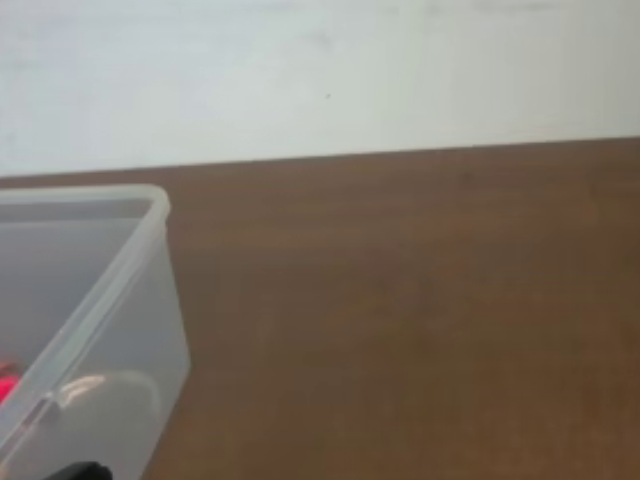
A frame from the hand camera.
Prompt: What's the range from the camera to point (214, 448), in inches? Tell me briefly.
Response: Point (214, 448) appears at a camera distance of 14.1 inches.

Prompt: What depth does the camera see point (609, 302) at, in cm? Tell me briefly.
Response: The z-distance from the camera to point (609, 302) is 40.3 centimetres.

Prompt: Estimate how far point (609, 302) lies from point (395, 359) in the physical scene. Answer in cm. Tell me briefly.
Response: The real-world distance between point (395, 359) and point (609, 302) is approximately 12.7 centimetres.

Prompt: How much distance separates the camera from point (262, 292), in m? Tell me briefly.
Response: Point (262, 292) is at a depth of 0.468 metres.

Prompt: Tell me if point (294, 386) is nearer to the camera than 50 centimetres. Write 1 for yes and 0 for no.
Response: 1

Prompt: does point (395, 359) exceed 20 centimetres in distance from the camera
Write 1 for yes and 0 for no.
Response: 1

